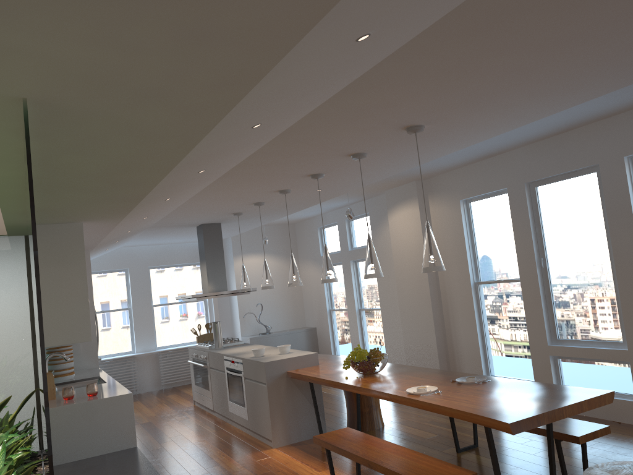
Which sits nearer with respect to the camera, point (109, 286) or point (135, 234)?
point (135, 234)

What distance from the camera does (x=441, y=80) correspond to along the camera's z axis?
2855mm

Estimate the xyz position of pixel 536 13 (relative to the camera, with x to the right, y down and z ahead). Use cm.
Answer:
(89, -90, 220)

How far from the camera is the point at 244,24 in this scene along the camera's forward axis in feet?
4.85

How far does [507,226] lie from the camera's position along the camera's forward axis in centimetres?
609

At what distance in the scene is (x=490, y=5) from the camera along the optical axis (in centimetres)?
208

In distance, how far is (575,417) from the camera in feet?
17.2

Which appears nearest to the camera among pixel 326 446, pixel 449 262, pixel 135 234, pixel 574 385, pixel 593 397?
pixel 593 397

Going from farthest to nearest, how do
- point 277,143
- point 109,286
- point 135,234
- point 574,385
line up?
point 109,286 > point 135,234 > point 574,385 > point 277,143

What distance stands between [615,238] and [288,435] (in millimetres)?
3555

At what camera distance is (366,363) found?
4671mm

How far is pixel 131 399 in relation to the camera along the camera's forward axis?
4575 millimetres

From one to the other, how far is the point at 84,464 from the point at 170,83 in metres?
3.51

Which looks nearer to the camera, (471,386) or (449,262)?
(471,386)

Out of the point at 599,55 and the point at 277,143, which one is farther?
the point at 277,143

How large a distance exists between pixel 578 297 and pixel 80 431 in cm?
463

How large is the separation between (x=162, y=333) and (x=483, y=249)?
600 centimetres

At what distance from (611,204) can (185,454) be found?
466 cm

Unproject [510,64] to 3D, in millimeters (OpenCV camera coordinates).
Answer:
(966, -864, 2733)

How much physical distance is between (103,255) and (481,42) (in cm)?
833

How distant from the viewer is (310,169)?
15.6ft

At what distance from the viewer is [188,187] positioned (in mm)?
4400

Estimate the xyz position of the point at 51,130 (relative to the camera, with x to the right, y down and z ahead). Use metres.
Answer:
(-1.05, -0.42, 2.17)
